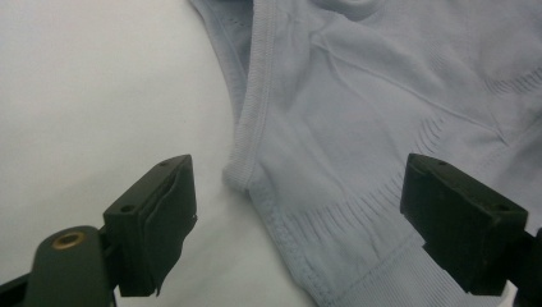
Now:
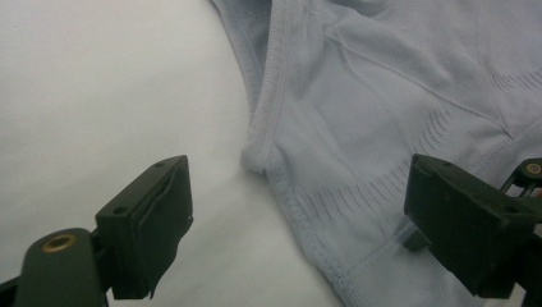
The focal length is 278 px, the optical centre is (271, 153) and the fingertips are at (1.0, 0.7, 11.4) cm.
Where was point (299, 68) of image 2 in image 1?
[284, 79]
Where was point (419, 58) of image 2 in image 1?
[410, 64]
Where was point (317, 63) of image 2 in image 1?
[303, 72]
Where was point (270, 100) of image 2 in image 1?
[253, 115]
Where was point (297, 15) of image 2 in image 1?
[280, 24]
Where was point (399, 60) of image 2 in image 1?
[389, 67]
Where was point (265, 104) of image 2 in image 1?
[247, 119]
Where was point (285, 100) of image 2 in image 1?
[269, 114]
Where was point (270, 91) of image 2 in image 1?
[253, 105]
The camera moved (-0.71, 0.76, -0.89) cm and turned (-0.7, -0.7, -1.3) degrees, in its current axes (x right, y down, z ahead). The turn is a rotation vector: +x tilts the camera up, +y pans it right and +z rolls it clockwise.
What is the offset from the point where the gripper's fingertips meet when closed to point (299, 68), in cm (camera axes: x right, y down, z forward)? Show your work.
In image 1: (284, 79)
Lens distortion: small
Without the rotation = (284, 79) rotated by (0.7, 0.7, 1.3) degrees = (289, 76)
Disparity in x = 289 − 299 = -10 px
Pixels from centre = 289 − 271 = 18 px
Depth = (focal length × move right − pixels from centre × move ahead) ÷ disparity = (278 × (-0.71) − 18 × (-0.89)) ÷ (-10) = (-197.38 − (-16.02)) ÷ (-10) = -181.36 ÷ (-10) = 18.1 cm
Right of the camera = (x − centre x) × depth ÷ focal length = (299 − 271) × 18.1 ÷ 278 = 1.8 cm
Down from the camera = (y − centre y) × depth ÷ focal length = (68 − 153) × 18.1 ÷ 278 = -5.5 cm
Offset = (right, down, depth) − fingertips = (1.8, -5.5, 18.1) − (1.0, 0.7, 11.4) = (0.8, -6.2, 6.7) cm
Would closing now pinch that exact spot? no
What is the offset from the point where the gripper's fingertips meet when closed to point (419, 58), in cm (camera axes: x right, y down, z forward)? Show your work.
In image 1: (410, 64)
Lens distortion: small
Without the rotation = (410, 64) rotated by (0.7, 0.7, 1.3) degrees = (417, 63)
Disparity in y = 63 − 58 = 5 px, too small to triangulate
Depth ≈ 23.6 cm
Right of the camera ≈ 12.7 cm
Down from the camera ≈ -8.2 cm
Offset = (right, down, depth) − fingertips = (12.7, -8.2, 23.6) − (1.0, 0.7, 11.4) = (11.7, -8.9, 12.2) cm
Would closing now pinch that exact spot? no
